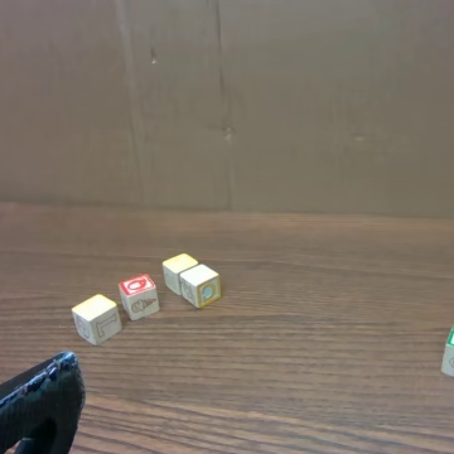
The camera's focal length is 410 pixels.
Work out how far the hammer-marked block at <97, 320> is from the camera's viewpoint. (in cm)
37.0 centimetres
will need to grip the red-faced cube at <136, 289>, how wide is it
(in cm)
3.2 centimetres
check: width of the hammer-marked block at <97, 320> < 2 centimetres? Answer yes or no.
no
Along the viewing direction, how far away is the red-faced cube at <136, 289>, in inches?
16.0 inches
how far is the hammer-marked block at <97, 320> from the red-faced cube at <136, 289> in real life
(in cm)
4.8 centimetres
